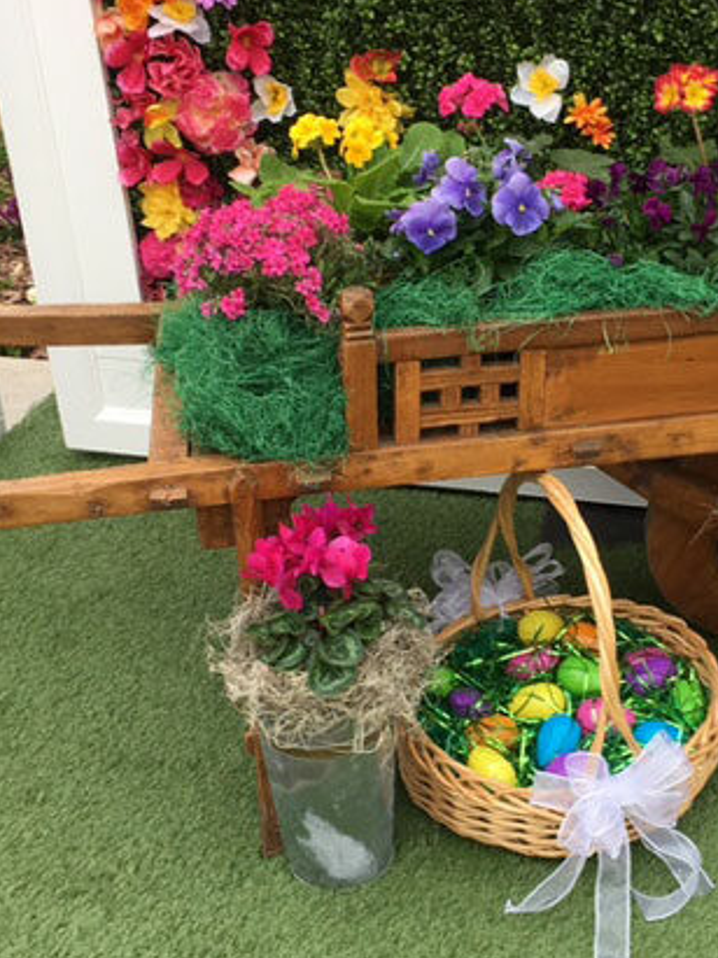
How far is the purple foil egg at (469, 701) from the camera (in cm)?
252.5
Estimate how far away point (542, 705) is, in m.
2.516
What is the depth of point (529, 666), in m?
2.617
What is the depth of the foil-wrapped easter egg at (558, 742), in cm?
241.4
